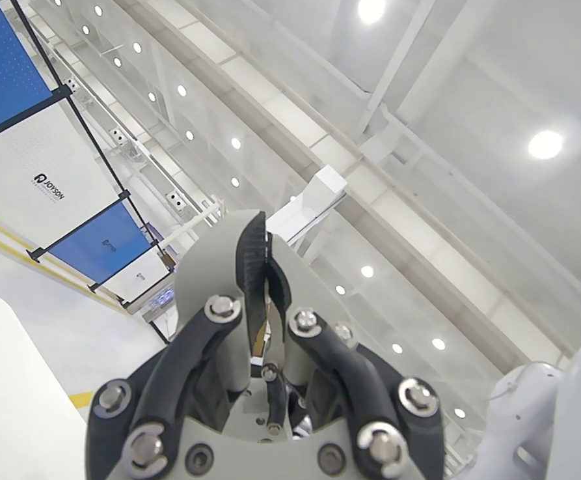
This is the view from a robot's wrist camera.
Which is farther away in this picture, the surface at (62, 146) or the surface at (529, 350)?
=> Between the surface at (62, 146) and the surface at (529, 350), the object deeper in the scene is the surface at (529, 350).
Next: the surface at (330, 273) or the surface at (339, 38), which is closer to the camera?
=> In the comparison between the surface at (330, 273) and the surface at (339, 38), the closer to the camera is the surface at (339, 38).
Measure the straight-line distance from the surface at (62, 146) to the surface at (339, 38).
=> Straight-line distance, the surface at (62, 146) to the surface at (339, 38): 13.4 feet.
How distant is the surface at (14, 166) from the surface at (529, 350)?
=> distance from the surface at (529, 350) to the surface at (14, 166) is roughly 21.0 feet
What's the depth of the surface at (14, 166) in this frame?
=> Seen from the camera, the surface at (14, 166) lies at a depth of 6.4 feet.
Which one is closer up, the surface at (22, 81) or the surface at (422, 433)?
=> Of the two, the surface at (22, 81) and the surface at (422, 433), the one nearest the camera is the surface at (422, 433).
From the surface at (422, 433), how far is the surface at (22, 81)?
=> The real-world distance between the surface at (422, 433) and the surface at (22, 81) is approximately 7.6 feet.
